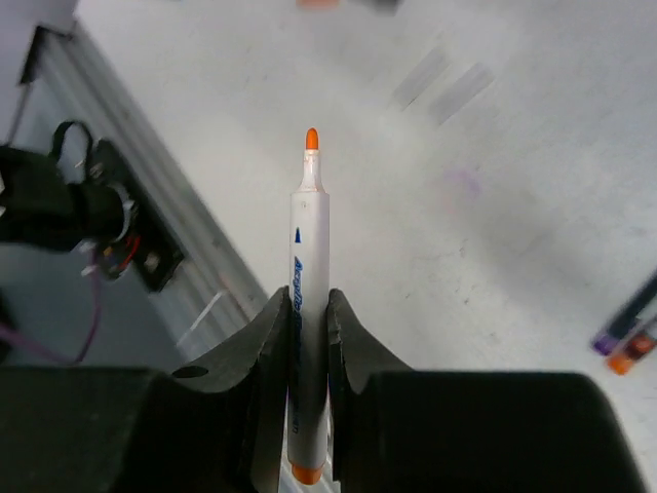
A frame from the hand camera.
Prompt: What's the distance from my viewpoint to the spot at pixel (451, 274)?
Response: I'd estimate 0.280 meters.

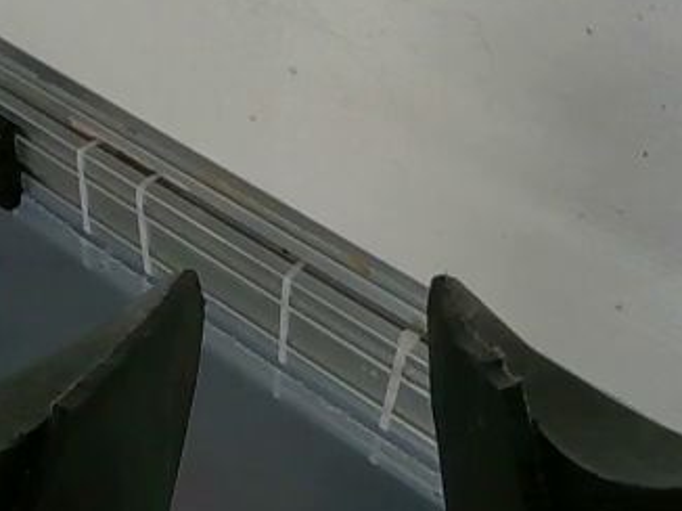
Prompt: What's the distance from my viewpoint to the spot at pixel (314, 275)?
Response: I'd estimate 0.399 meters.

